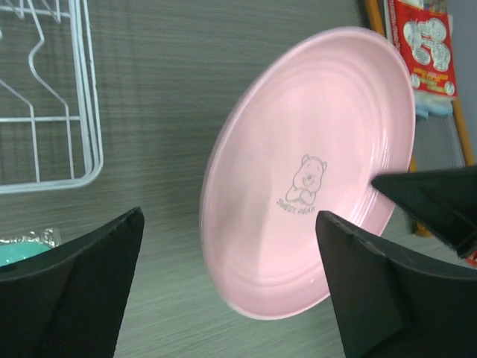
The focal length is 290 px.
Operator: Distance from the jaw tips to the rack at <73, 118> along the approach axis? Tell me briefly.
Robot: I'd say 6.5 in.
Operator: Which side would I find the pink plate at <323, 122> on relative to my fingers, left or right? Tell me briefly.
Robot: Pretty sure it's right.
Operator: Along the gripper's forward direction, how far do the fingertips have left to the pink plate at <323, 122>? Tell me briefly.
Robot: Around 3.0 in forward.
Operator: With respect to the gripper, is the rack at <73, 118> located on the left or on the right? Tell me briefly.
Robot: Left, as far as I can tell.
